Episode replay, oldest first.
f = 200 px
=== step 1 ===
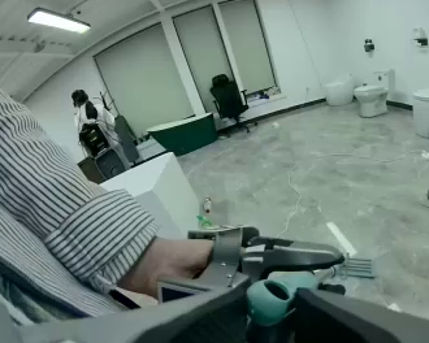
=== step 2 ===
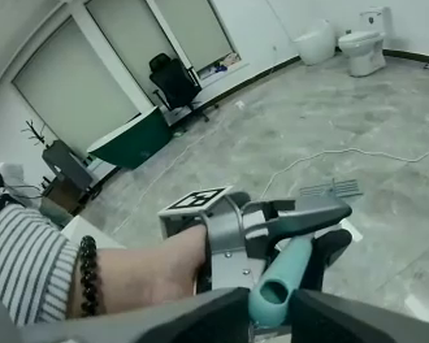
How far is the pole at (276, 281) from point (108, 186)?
approx 12.7 ft
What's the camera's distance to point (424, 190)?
Somewhere near 1.9 ft.
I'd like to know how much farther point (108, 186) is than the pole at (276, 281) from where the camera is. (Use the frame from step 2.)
Around 11.0 ft, I think.
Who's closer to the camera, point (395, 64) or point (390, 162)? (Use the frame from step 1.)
Point (390, 162) is closer.
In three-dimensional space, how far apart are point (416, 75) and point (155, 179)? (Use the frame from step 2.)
Roughly 10.1 ft in a straight line.
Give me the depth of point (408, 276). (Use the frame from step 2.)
The depth is 1.4 ft.
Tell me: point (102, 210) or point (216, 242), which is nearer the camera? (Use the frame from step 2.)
Point (216, 242) is closer to the camera.
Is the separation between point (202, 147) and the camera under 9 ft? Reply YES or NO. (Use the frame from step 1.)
NO
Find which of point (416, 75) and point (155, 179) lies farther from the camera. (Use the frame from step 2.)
Point (155, 179) is deeper.
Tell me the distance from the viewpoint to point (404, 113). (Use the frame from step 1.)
It's roughly 6.7 ft from the lens.
